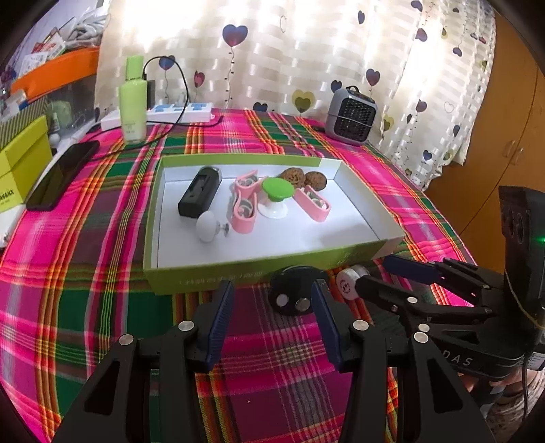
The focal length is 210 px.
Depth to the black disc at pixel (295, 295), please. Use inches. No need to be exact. The depth is 6 in.
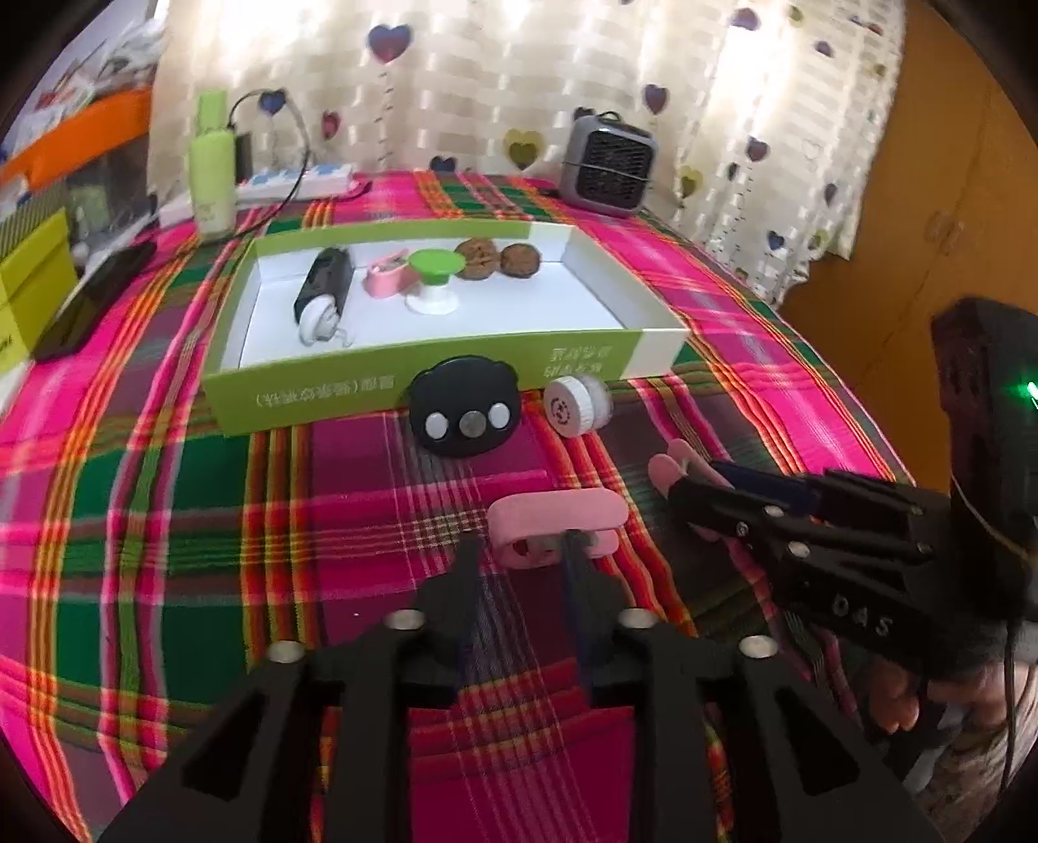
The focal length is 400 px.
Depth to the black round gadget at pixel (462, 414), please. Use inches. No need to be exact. The depth is 6 in.
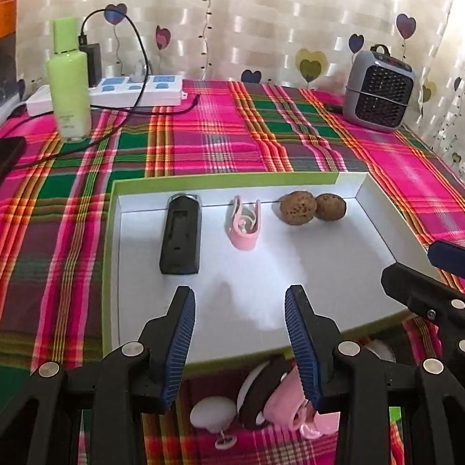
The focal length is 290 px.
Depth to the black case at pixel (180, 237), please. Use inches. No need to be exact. The depth is 8 in.
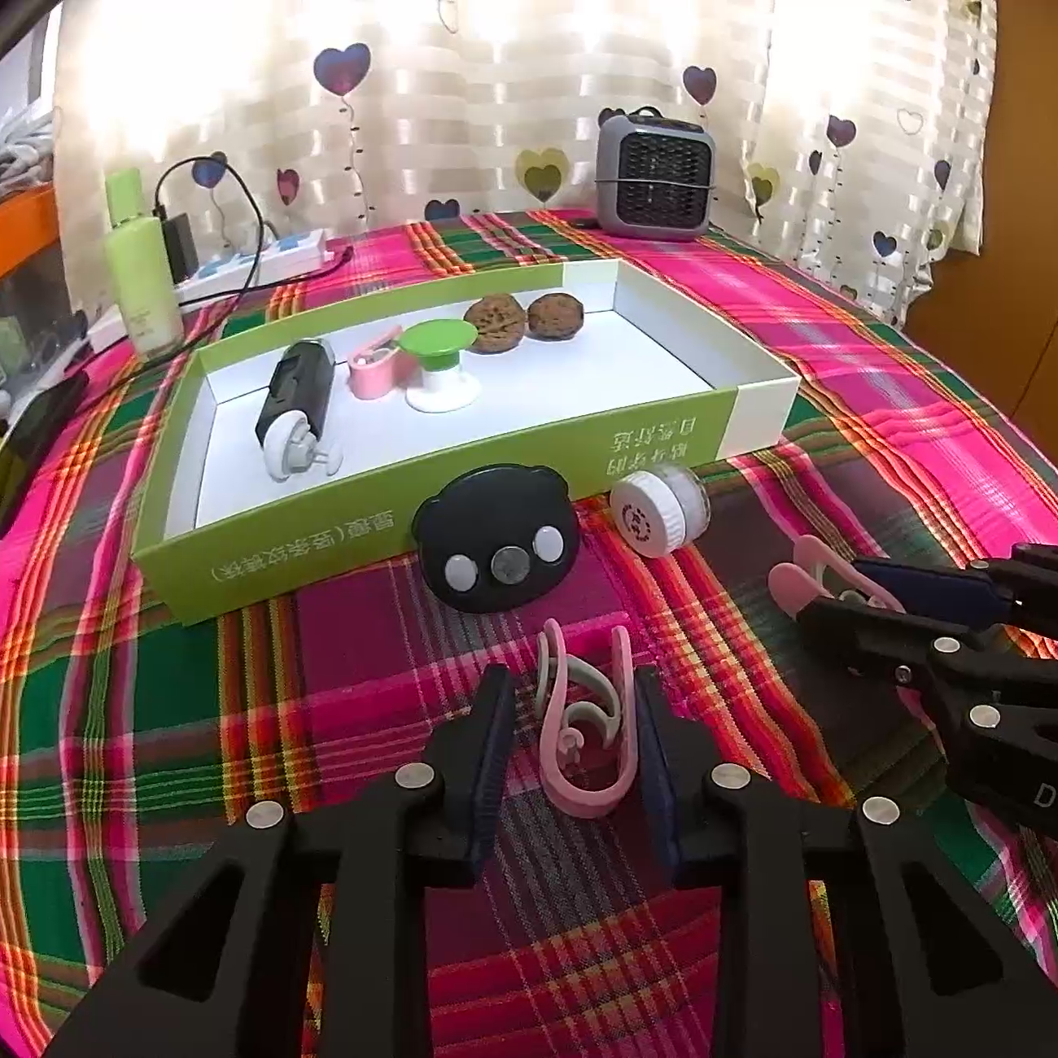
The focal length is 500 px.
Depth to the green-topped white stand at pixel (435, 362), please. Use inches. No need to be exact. The depth is 7 in.
